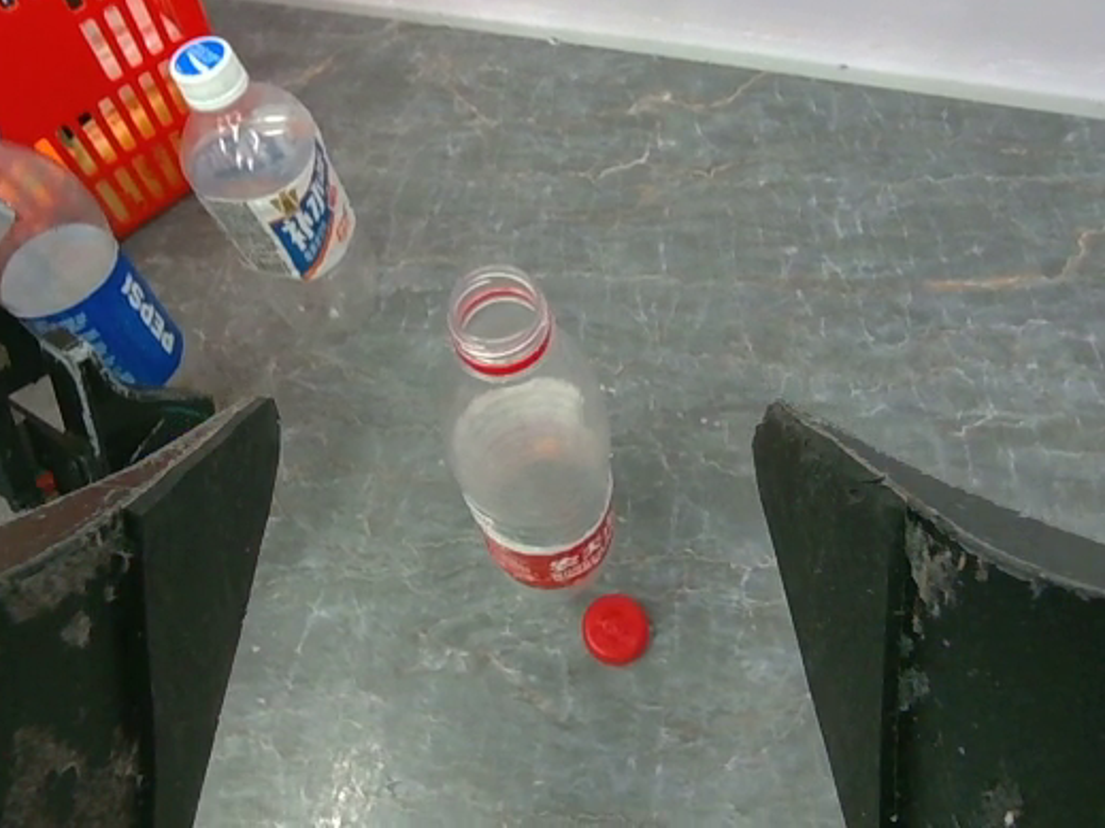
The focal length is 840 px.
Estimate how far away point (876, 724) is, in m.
0.101
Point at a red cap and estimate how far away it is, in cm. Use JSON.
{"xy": [612, 620], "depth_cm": 40.1}
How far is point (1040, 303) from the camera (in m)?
0.479
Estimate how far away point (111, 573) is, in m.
0.089
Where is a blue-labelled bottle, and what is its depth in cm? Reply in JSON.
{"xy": [58, 273], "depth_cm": 36.0}
